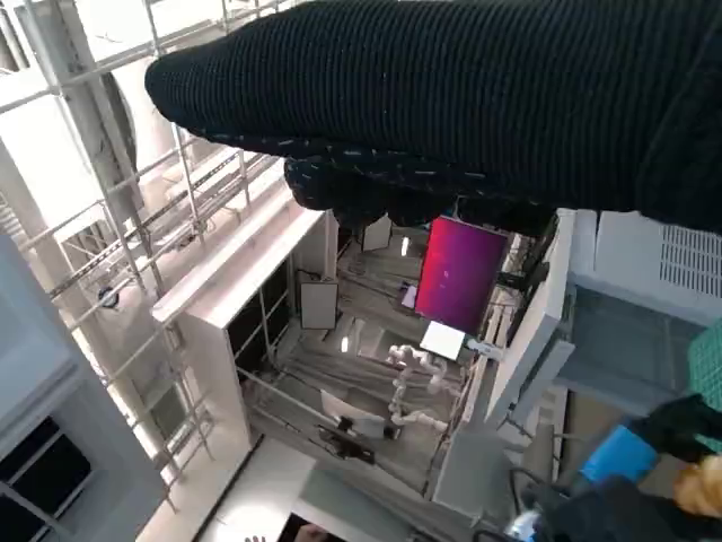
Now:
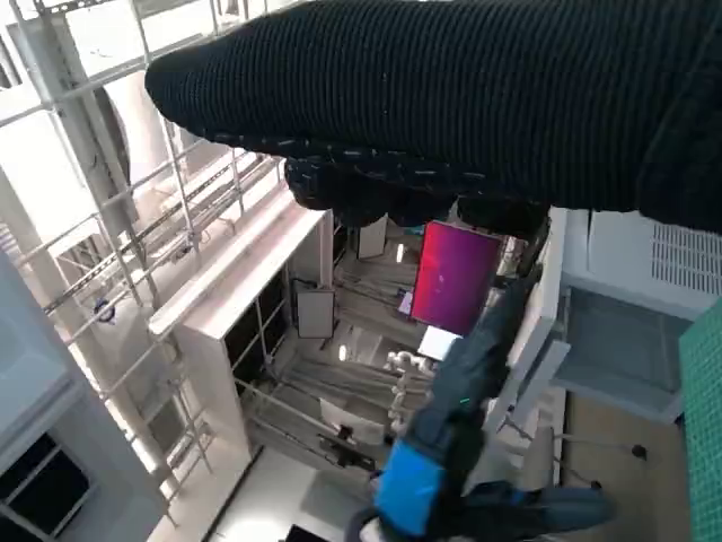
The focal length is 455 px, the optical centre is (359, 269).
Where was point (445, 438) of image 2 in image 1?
moved
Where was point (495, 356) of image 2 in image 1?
moved
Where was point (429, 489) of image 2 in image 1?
moved
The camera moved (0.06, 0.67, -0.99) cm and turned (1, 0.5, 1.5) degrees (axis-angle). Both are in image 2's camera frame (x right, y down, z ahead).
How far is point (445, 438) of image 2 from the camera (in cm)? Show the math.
Same point in image 1: it moved, so can't triangulate
Depth by eye ≈ 25.0 cm
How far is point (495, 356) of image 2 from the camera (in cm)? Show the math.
Same point in image 1: it moved, so can't triangulate
Depth by eye ≈ 26.9 cm
